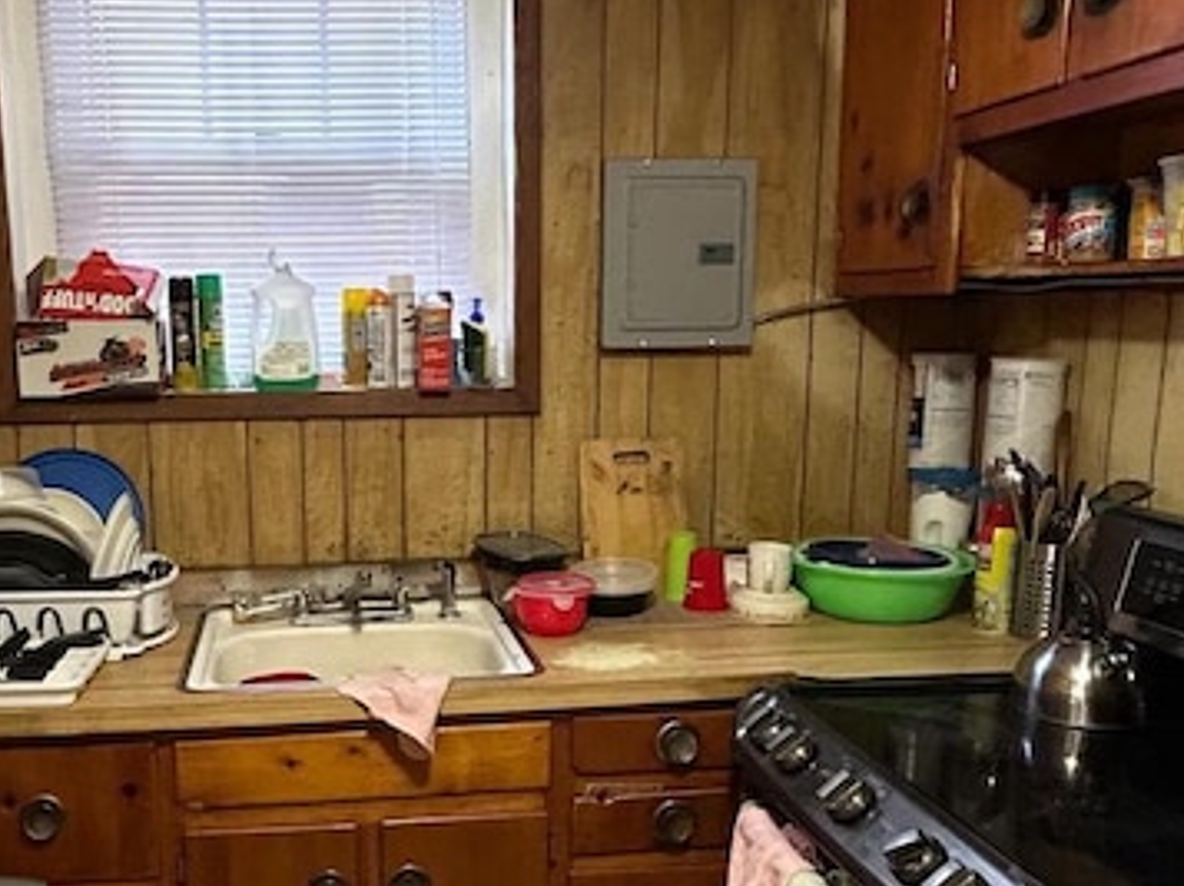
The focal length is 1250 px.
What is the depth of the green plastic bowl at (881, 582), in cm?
225.2
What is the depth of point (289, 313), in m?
2.549
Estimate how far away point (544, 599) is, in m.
2.215
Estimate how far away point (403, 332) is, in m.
2.541
